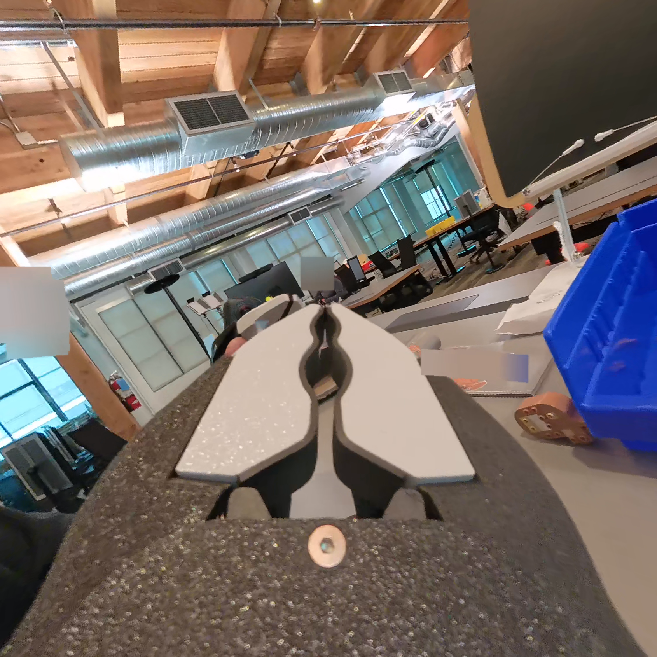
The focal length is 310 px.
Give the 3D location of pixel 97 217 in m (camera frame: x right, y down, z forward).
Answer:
(-3.346, -1.601, 4.520)

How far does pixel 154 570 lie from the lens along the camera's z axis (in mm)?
46

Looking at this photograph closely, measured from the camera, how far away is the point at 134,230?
14.594 feet

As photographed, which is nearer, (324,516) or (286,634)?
(286,634)

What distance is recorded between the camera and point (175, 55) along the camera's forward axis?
9.414ft

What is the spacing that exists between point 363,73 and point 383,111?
2.615ft

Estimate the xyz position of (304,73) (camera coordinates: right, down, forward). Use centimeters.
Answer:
(-30.2, -320.9, 397.7)

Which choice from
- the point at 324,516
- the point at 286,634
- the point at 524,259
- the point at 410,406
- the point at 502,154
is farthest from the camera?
the point at 524,259

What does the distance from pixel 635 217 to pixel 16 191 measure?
3785 millimetres

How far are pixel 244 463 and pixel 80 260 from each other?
529.7 centimetres

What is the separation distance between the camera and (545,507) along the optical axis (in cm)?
5.9

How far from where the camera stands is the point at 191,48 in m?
2.898

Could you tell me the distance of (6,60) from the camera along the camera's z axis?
2.191 metres

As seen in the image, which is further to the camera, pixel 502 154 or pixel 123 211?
pixel 123 211

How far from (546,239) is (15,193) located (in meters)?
3.883

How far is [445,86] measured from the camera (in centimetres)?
501.0

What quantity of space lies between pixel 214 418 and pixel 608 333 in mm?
316

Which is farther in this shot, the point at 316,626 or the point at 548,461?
the point at 548,461

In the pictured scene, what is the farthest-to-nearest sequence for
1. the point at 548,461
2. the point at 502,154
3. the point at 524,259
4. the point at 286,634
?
the point at 524,259, the point at 502,154, the point at 548,461, the point at 286,634

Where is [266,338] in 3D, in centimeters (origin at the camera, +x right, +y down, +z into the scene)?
(-2.1, 0.3, 10.4)

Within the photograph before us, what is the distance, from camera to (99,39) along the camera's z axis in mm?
2030

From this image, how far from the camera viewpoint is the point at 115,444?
2.162m

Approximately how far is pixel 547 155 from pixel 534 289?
22.0cm
